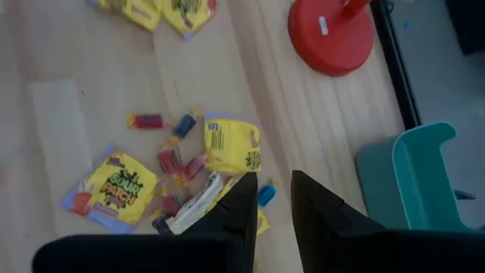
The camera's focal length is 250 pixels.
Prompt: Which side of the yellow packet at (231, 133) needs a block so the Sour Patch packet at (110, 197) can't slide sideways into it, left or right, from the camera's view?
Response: left

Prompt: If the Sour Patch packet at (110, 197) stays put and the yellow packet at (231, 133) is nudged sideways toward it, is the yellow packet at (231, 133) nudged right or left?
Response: left

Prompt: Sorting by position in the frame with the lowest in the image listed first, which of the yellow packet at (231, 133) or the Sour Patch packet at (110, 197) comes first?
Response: the Sour Patch packet

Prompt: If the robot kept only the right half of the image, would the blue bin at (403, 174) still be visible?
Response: yes

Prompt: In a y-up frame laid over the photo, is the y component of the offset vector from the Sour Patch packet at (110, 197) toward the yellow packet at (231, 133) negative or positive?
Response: positive

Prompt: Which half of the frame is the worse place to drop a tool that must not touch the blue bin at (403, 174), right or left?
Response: right

